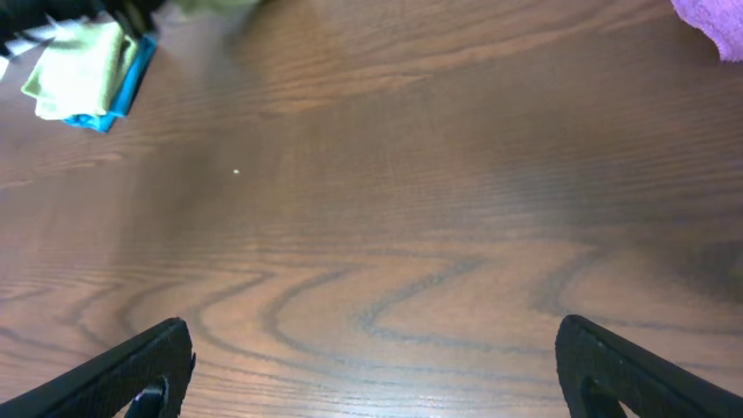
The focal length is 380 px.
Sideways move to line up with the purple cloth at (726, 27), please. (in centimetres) right 24.2cm
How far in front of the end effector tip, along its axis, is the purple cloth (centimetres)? approximately 21.3cm
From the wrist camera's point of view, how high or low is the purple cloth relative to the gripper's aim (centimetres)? up 7.7cm
